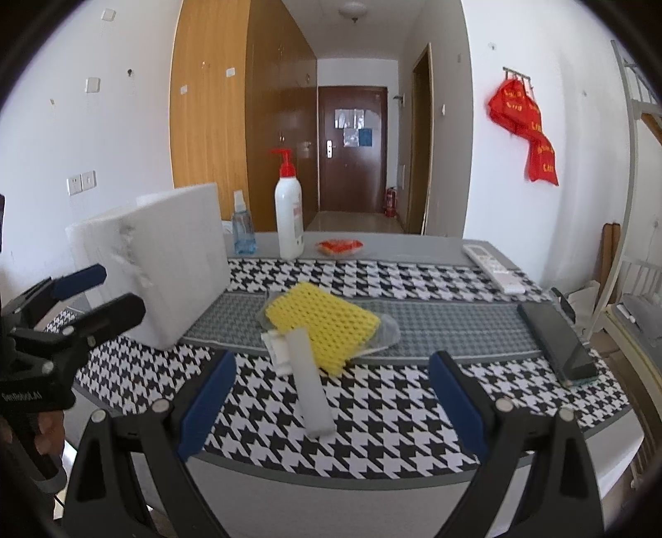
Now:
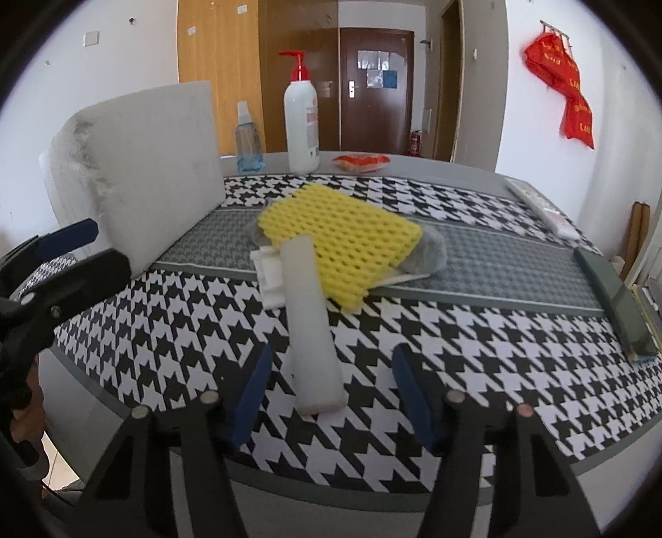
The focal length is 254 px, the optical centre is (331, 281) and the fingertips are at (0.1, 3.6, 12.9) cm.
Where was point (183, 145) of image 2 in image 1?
[199, 242]
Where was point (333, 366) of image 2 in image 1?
[326, 409]
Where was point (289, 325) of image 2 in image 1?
[296, 386]
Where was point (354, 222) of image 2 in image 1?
[334, 315]
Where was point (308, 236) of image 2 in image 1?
[304, 327]
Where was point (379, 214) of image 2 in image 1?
[351, 309]
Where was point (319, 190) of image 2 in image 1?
[308, 288]
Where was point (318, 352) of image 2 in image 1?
[316, 402]
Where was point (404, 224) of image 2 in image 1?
[368, 316]
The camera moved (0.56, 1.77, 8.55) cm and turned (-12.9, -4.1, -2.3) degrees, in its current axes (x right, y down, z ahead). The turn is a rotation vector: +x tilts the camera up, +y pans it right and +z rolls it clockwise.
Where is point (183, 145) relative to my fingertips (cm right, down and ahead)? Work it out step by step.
Match in image 1: (199, 242)
Lens distortion: too large to triangulate
Depth by eye ≈ 19.8 cm
Right of the camera ≈ -15.0 cm
Down from the camera ≈ -13.8 cm
From the fingertips = (right, down, depth) - fingertips = (-15.0, -13.8, 19.8) - (0.1, 3.6, 12.9) = (-15.1, -17.4, 6.9) cm
Between the fingers? no
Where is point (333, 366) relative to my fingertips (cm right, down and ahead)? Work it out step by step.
Match in image 1: (326, 409)
Lens distortion: too large to triangulate
Depth by eye ≈ 11.6 cm
Right of the camera = (x - centre x) * depth / focal length = (333 - 331) * 11.6 / 254 = 0.1 cm
Down from the camera = (y - centre y) * depth / focal length = (366 - 281) * 11.6 / 254 = 3.9 cm
From the fingertips = (right, down, depth) - fingertips = (0.1, 3.9, 11.6) - (0.1, 3.6, 12.9) = (0.0, 0.3, -1.3) cm
Between the fingers? yes
